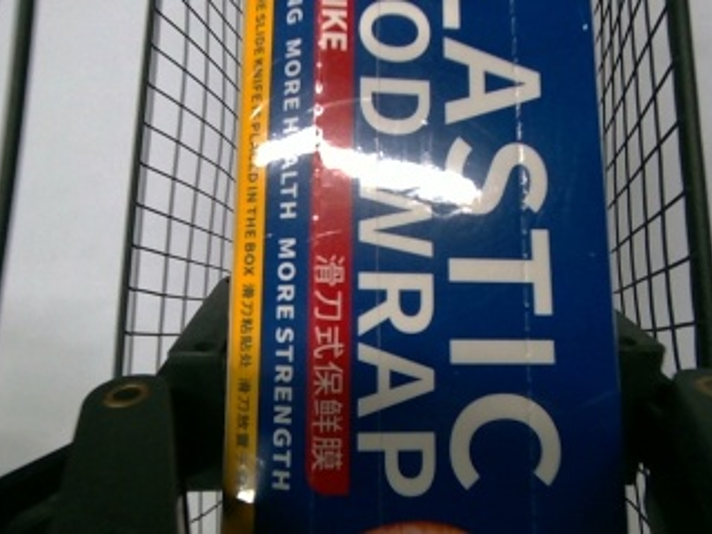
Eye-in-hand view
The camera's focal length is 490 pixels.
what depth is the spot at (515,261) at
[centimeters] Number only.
6.2

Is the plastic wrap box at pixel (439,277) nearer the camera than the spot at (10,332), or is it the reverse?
plastic wrap box at pixel (439,277)

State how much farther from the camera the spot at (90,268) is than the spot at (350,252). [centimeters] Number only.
18.2

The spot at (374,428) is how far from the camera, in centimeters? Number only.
6.1

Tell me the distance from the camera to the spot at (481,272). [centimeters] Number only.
6.2

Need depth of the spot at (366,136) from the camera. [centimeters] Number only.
6.3

